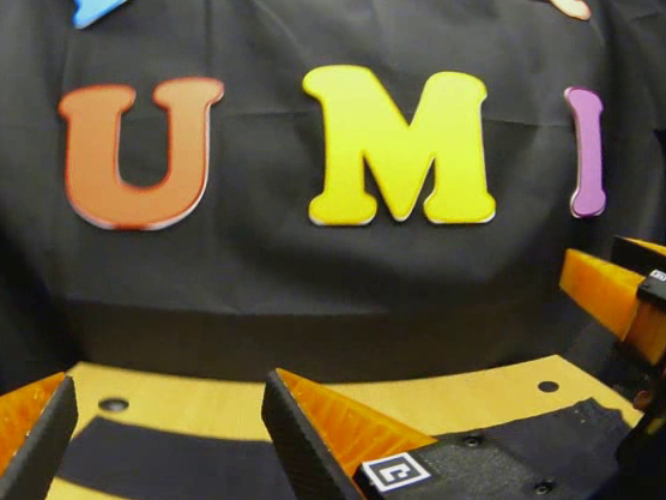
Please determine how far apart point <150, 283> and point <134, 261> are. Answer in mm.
53 mm
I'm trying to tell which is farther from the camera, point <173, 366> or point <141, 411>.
point <173, 366>
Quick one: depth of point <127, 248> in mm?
603 mm
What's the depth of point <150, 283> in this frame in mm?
609 mm
